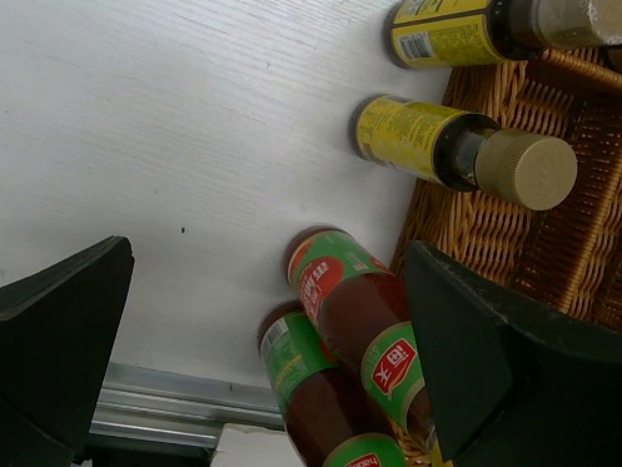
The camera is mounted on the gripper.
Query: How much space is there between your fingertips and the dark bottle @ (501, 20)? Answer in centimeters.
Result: About 14.7 centimeters
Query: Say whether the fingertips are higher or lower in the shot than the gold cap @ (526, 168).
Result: Lower
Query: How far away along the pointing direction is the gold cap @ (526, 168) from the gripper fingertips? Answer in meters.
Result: About 0.038 meters
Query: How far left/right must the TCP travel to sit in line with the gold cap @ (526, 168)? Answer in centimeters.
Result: 9.3 centimeters right
